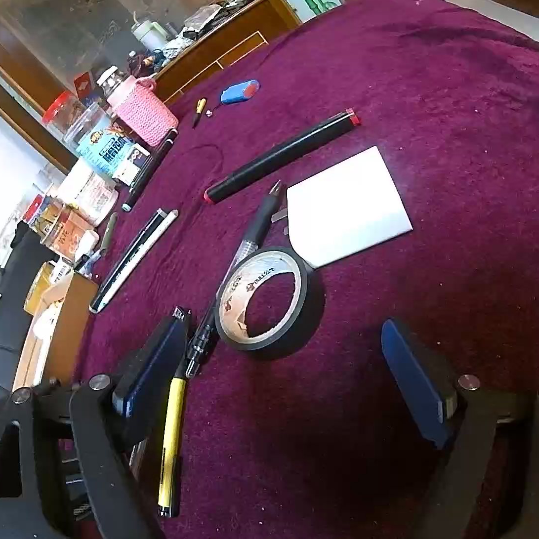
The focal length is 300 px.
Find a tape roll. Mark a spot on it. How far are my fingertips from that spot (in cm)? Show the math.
Where the fingertips would meet: at (284, 321), depth ~ 12.9 cm
Tape roll: at (255, 270), depth ~ 17.2 cm
Ahead = object depth - fingertip depth = 17.2 - 12.9 = 4.3 cm
Right of the fingertips ~ -1.6 cm
Down from the fingertips ~ -1.8 cm
Distance = sqrt(ahead**2 + right**2 + down**2) = sqrt(4.3**2 + (-1.6)**2 + (-1.8)**2) = 4.9 cm
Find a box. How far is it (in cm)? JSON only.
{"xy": [77, 290], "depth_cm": 29.2}
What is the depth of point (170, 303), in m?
0.225
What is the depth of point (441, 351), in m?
0.102
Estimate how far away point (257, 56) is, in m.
0.530
